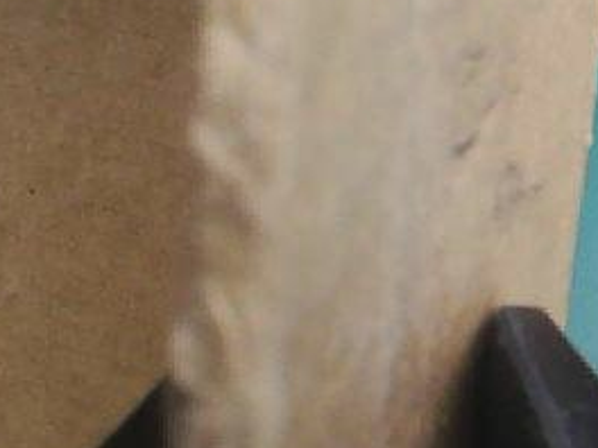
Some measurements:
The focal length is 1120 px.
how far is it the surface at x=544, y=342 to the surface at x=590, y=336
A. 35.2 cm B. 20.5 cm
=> A. 35.2 cm
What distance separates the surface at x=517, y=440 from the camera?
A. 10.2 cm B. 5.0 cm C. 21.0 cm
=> A. 10.2 cm
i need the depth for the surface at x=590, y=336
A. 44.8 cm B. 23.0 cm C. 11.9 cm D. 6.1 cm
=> A. 44.8 cm
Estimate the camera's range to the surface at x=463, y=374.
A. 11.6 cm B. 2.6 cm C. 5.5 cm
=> A. 11.6 cm
